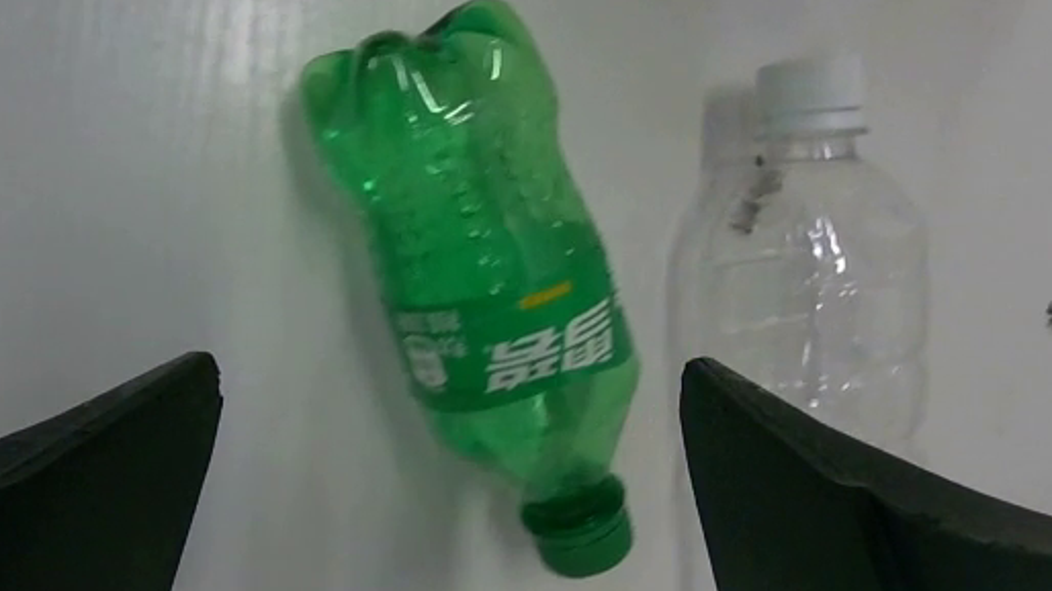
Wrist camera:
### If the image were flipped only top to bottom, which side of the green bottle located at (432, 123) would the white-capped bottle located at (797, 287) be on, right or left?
Right

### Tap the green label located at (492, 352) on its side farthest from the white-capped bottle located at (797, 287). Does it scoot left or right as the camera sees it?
Right

